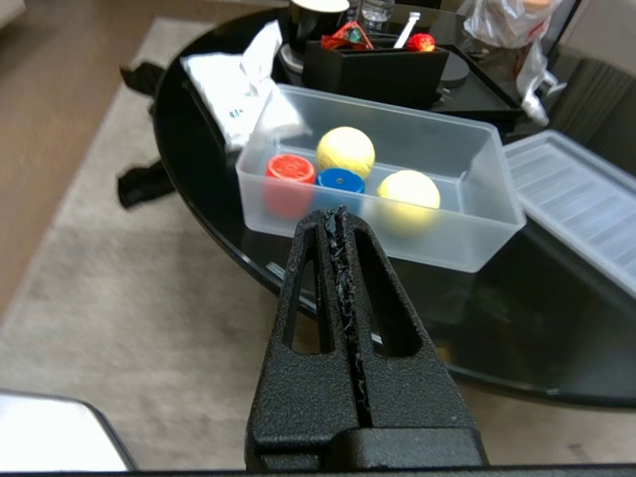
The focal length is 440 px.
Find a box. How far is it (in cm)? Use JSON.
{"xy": [448, 245], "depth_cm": 39.2}
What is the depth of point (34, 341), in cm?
76.0
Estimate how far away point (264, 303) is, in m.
0.868
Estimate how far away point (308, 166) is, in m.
0.428
